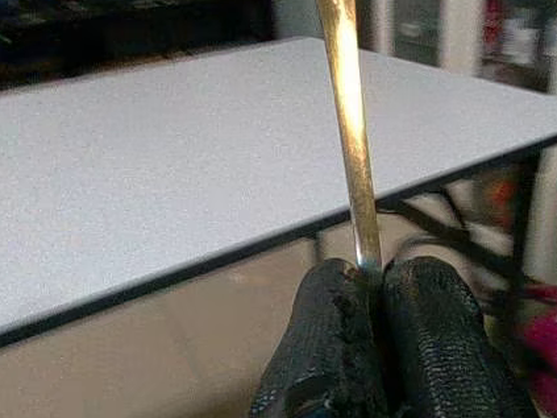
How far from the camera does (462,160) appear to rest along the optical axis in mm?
492

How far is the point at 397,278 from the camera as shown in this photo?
0.287 feet

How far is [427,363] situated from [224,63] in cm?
81.9

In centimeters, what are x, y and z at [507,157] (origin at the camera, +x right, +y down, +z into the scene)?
(22.7, -5.1, 51.1)

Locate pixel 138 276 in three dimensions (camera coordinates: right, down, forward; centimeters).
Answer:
(-8.9, 4.4, 35.9)

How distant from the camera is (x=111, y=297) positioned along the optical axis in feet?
1.141

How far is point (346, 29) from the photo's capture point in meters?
0.092

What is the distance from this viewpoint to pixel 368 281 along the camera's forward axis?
0.312 feet

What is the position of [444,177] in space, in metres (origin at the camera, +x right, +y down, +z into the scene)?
(0.150, -0.029, 0.473)

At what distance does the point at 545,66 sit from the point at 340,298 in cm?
117.1

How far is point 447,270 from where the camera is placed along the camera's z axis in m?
0.087

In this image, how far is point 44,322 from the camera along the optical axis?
33.4cm

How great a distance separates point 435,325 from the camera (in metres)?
0.070

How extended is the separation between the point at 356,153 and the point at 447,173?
40.1 centimetres

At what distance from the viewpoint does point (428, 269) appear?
0.086m
